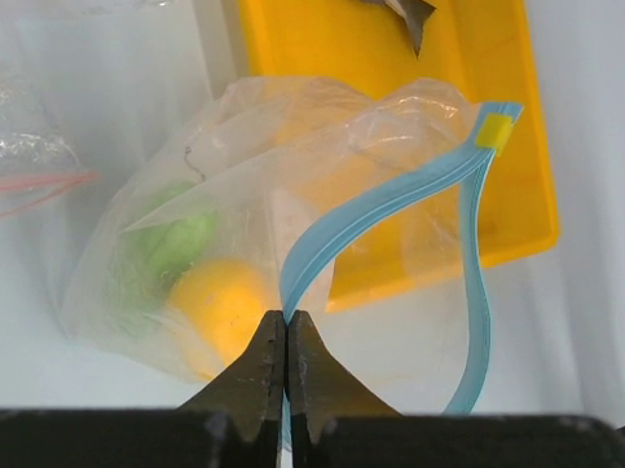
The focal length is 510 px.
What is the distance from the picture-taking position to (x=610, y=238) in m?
0.560

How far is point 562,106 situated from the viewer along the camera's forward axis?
536 millimetres

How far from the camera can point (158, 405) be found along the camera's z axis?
37.1 cm

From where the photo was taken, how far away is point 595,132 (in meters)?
0.555

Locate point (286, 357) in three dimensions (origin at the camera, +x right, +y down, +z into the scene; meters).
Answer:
(-0.006, 0.026, 0.107)

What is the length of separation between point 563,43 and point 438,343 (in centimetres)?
34.1

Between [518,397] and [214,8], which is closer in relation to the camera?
[214,8]

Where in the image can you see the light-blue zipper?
(392, 194)

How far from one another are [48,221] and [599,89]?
56.0 centimetres

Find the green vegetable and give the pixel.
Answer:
[170,242]

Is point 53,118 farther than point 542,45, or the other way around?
point 542,45

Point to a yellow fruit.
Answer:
(218, 313)

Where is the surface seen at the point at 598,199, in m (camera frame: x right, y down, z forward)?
(0.307, -0.037, 0.554)

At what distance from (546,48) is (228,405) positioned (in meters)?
0.562

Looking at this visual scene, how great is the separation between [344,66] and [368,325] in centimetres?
22.4

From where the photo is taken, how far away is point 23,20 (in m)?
0.346

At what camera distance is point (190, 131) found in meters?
0.385

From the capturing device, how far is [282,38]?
0.415m

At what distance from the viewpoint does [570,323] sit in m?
0.535

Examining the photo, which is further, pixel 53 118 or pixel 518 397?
pixel 518 397
